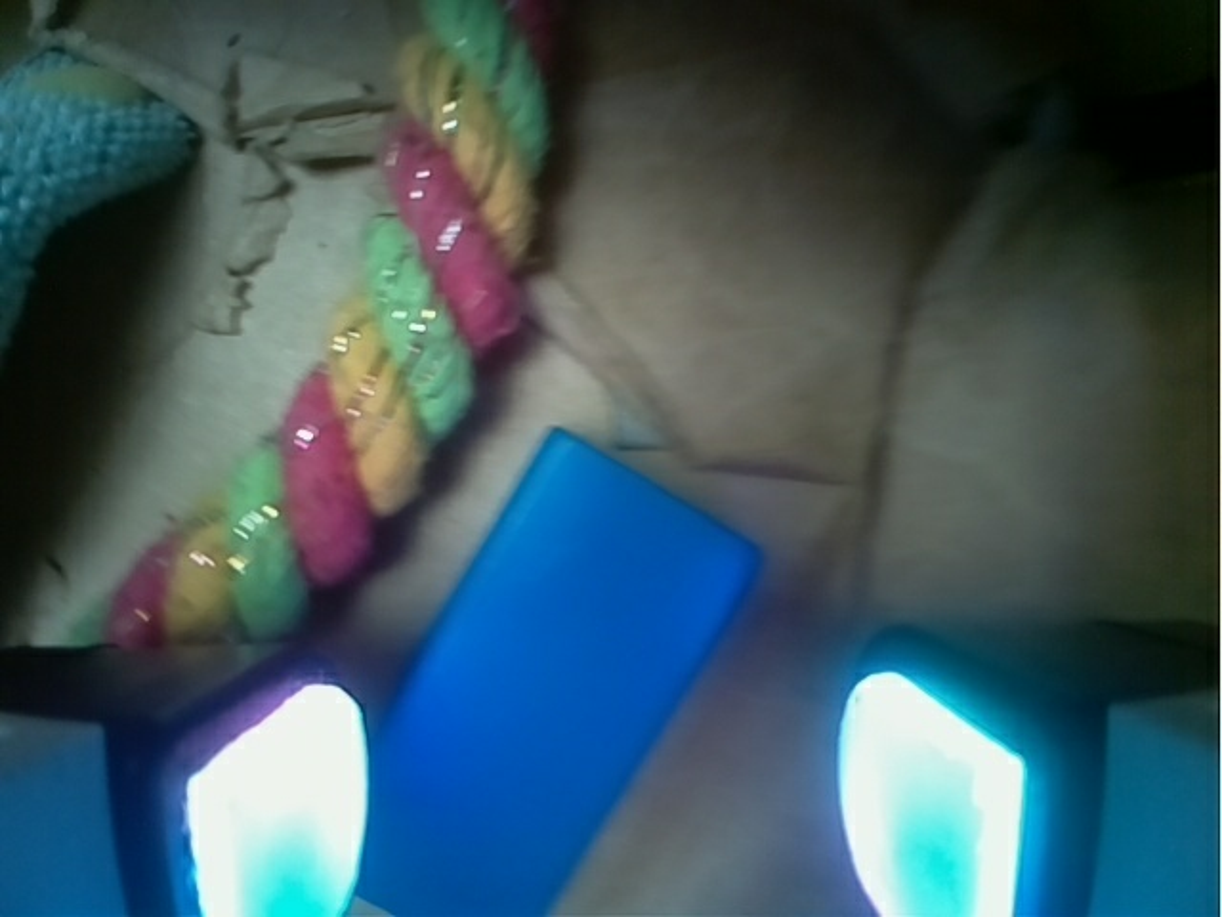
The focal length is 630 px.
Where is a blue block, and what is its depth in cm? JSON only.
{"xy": [554, 696], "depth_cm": 7.6}
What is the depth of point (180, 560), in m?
0.073
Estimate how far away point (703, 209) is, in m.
0.086
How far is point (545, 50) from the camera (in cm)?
7.5
